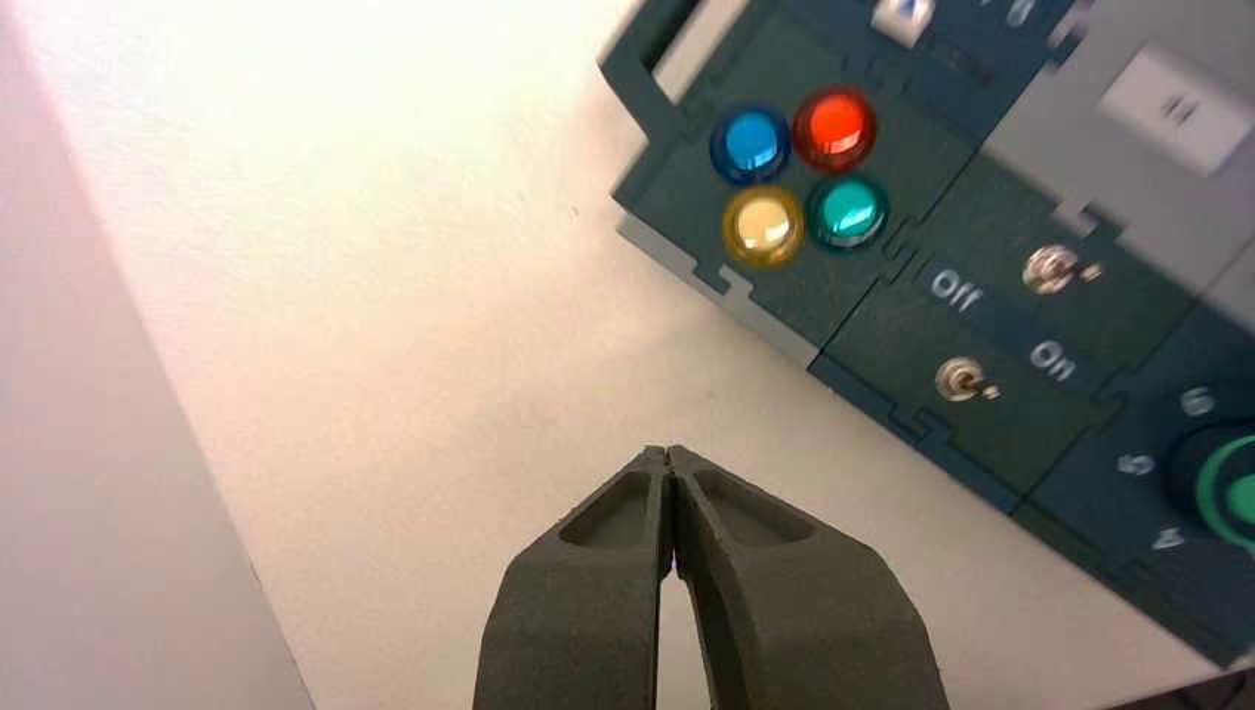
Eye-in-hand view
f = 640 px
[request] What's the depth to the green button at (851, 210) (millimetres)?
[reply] 244 mm
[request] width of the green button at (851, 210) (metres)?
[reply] 0.023 m
